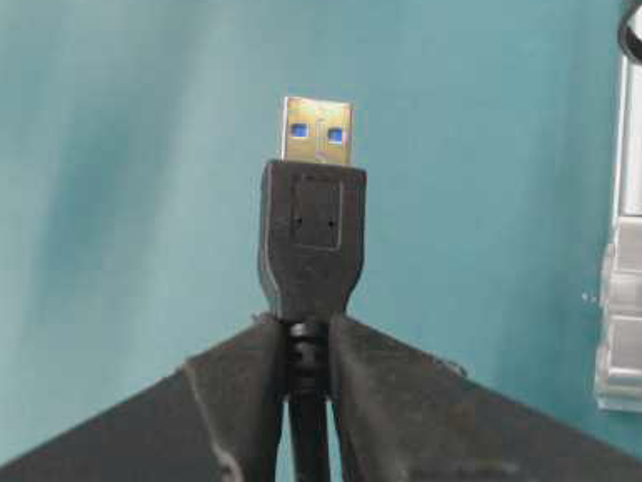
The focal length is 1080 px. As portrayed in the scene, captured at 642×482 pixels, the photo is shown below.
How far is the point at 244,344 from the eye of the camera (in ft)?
0.447

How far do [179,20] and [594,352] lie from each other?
120 millimetres

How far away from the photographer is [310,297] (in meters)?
0.163

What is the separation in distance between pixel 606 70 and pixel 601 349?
0.064 meters

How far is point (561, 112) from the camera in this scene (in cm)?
23.2

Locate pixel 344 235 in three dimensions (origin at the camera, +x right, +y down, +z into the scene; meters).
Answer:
(0.004, -0.001, 0.166)

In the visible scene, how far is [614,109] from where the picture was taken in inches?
9.08

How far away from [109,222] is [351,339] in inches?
4.50

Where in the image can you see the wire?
(314, 222)

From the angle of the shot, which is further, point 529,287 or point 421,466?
point 529,287

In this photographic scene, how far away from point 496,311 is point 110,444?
142 mm

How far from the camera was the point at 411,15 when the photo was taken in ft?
0.802

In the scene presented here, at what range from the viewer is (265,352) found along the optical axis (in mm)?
133

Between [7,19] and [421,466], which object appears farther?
[7,19]

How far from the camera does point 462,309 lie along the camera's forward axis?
0.733 feet

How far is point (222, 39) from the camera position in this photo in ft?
0.822

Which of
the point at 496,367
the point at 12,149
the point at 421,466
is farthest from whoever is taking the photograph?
the point at 12,149

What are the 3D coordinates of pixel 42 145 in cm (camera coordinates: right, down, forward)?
(-6.4, -2.2, 25.0)
